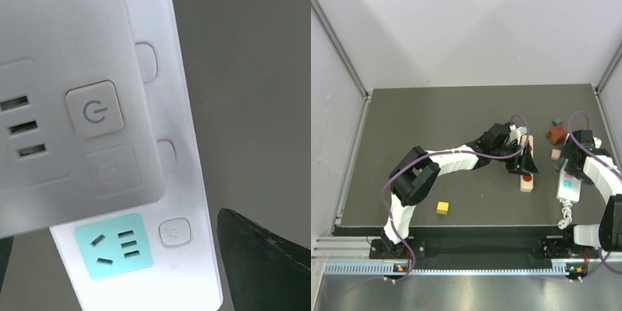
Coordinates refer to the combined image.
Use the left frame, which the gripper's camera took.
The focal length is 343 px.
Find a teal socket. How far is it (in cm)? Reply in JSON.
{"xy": [119, 248], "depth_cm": 17.1}
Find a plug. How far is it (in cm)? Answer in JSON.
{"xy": [19, 105], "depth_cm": 8.3}
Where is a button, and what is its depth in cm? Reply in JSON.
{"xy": [95, 112], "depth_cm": 8.4}
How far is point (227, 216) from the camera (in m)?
0.136
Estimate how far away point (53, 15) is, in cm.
7.5
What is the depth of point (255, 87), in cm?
17.4
